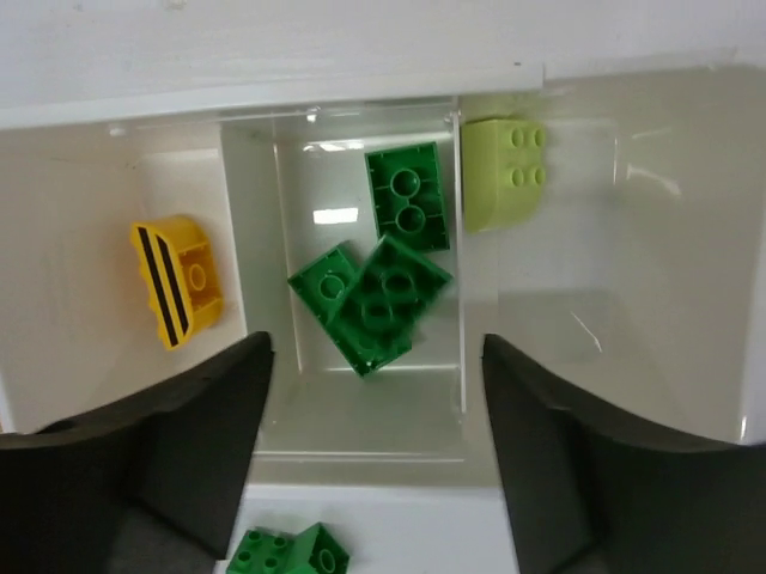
Which side of the frame should the arm head for if it wants to avoid the white plastic tray seen at (622, 300): left or right?
left

A guess about which side of the green legos seen at (381, 293) the orange-yellow brick seen at (177, 279) is on turned out correct. Which side was guessed, right or left?
left

Suppose a light puff of air blows the green legos seen at (381, 293) slightly toward the camera's right. Do the green legos seen at (381, 293) and the orange-yellow brick seen at (177, 279) end up further apart or closer together?
further apart

